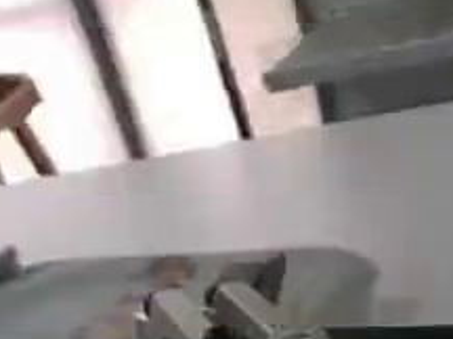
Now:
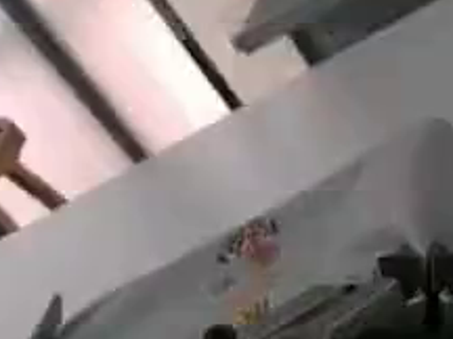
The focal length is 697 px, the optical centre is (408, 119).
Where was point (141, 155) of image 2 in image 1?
[142, 153]
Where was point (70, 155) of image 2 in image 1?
[76, 130]
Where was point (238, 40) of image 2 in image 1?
[266, 77]
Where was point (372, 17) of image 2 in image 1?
[395, 95]
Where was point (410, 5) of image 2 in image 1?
[433, 95]
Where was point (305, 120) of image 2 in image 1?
[301, 169]
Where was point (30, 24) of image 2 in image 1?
out of view
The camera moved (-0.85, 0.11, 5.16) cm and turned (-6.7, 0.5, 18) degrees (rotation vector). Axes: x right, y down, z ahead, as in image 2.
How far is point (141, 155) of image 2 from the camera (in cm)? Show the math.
In image 1: (142, 153)
Lens distortion: small
Without the rotation = (142, 153) rotated by (6.7, -0.5, -18) degrees = (147, 154)
Shift in x = 147 - 141 = 6 px, too small to triangulate
Depth by eye ≈ 199.0 cm
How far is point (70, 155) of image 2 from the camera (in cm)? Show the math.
In image 1: (76, 130)
Lens distortion: small
Without the rotation = (76, 130) rotated by (6.7, -0.5, -18) degrees = (77, 153)
Shift in x = 77 - 70 = 7 px, too small to triangulate
Depth by eye ≈ 203.1 cm
